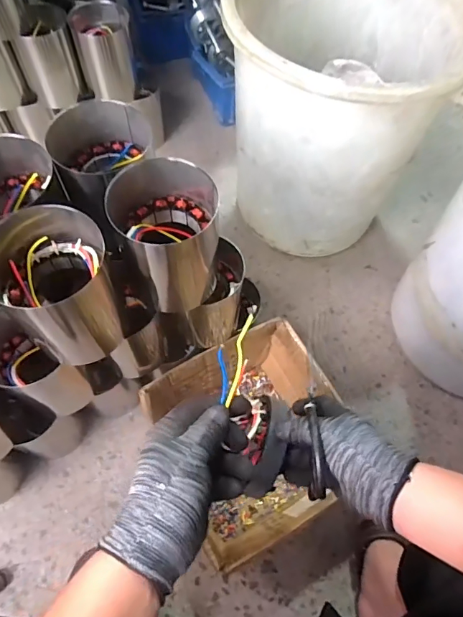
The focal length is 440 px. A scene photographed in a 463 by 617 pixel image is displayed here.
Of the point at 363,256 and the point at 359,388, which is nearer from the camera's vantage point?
the point at 359,388

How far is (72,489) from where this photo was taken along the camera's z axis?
782mm

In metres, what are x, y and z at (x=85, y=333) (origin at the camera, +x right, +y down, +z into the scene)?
(-0.177, 0.030, 0.536)

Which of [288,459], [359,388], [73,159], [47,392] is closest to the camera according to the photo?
[288,459]

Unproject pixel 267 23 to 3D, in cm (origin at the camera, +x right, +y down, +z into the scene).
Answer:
(6.9, -54.3, 81.9)

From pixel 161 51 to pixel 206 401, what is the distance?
118.6cm

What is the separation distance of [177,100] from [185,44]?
0.151 metres

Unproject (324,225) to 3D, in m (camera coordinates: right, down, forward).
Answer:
(0.187, -0.167, 0.869)

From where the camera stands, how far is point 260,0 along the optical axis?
762 mm

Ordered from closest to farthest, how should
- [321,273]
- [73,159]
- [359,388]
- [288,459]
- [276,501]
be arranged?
[288,459] < [73,159] < [276,501] < [359,388] < [321,273]

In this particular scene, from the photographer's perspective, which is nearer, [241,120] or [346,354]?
[241,120]

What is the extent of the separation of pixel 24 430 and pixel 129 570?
1.535ft

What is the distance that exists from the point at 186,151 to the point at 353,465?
0.991 m

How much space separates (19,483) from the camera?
0.777 m

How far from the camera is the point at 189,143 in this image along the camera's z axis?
3.900 feet

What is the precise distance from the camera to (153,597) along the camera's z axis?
0.998 ft

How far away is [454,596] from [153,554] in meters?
0.278

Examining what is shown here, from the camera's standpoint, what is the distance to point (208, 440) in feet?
1.164

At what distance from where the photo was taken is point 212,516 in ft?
2.488

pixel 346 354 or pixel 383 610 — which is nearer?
pixel 383 610

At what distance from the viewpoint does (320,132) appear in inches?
26.65

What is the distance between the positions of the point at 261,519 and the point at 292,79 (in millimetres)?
697

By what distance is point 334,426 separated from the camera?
415 mm
